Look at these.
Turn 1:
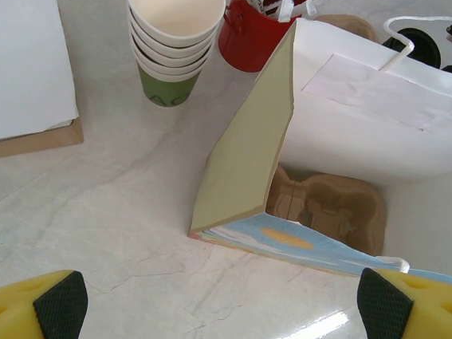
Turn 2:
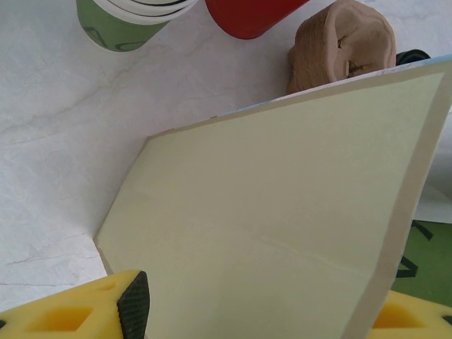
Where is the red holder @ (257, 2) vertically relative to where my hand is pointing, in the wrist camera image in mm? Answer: 83 millimeters up
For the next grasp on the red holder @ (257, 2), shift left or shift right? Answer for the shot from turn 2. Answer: Right
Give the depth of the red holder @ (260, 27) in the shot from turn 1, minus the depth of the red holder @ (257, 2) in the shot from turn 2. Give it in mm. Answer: 91 millimeters
